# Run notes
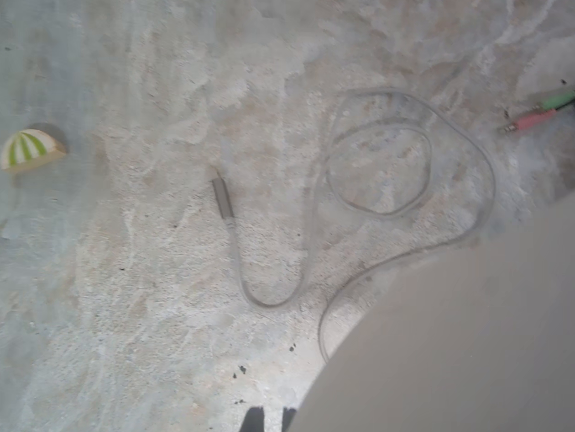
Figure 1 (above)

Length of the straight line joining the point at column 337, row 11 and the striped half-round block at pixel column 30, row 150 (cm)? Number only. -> 29.3
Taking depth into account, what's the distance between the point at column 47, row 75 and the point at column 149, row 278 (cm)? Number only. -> 19.5
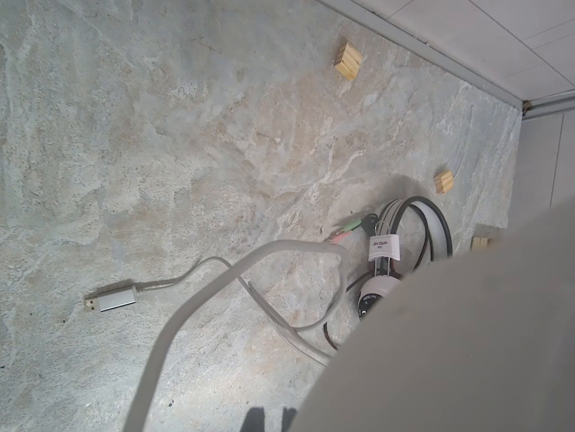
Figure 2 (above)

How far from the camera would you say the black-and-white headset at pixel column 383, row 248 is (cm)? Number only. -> 44.2
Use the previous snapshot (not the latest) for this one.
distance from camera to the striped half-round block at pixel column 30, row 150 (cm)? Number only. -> 25.3
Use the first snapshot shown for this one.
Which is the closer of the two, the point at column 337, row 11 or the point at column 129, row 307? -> point at column 129, row 307
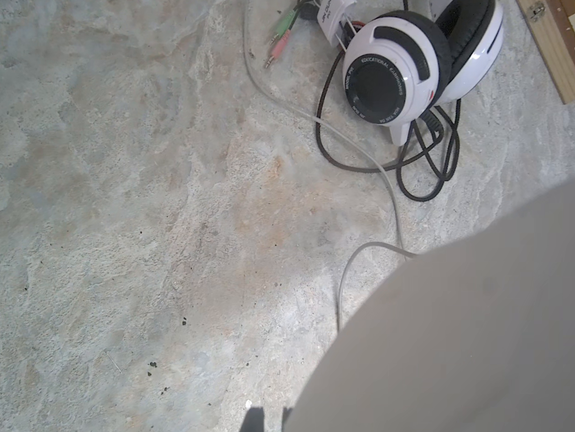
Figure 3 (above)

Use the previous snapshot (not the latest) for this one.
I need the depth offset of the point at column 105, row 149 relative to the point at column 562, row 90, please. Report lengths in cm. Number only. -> -39.3
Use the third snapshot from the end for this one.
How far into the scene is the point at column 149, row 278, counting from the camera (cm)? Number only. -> 26.0
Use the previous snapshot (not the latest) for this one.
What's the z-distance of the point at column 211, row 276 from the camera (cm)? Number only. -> 35.1
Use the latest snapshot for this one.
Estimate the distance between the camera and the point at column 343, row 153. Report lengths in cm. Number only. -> 36.6
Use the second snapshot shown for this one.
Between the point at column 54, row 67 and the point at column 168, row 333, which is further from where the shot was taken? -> point at column 168, row 333
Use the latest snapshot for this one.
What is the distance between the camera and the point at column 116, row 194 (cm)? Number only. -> 29.5
